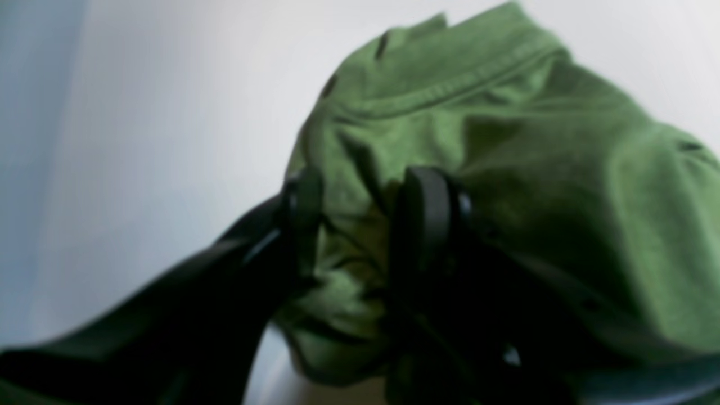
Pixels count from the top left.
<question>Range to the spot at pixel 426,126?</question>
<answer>0.134 metres</answer>
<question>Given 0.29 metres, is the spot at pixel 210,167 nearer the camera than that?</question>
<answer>yep</answer>
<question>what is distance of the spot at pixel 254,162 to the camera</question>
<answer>0.128 metres</answer>
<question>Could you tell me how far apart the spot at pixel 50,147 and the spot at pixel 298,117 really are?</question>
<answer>0.091 metres</answer>
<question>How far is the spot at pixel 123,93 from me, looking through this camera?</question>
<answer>0.118 metres</answer>
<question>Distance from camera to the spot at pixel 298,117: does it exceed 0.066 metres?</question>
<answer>yep</answer>
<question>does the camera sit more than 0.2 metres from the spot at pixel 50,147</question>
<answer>nope</answer>
